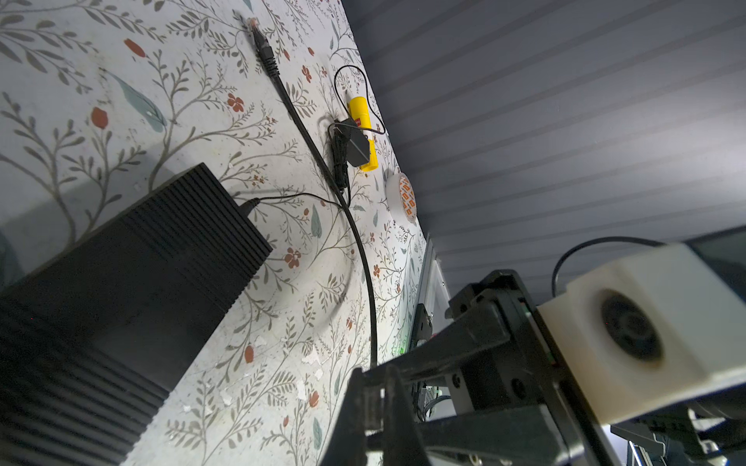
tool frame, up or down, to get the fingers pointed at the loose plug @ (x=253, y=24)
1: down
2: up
2

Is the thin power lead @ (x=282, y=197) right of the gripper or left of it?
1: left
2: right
1

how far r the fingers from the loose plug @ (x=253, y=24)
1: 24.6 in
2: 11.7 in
2

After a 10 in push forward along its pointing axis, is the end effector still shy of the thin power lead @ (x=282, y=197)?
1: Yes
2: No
2

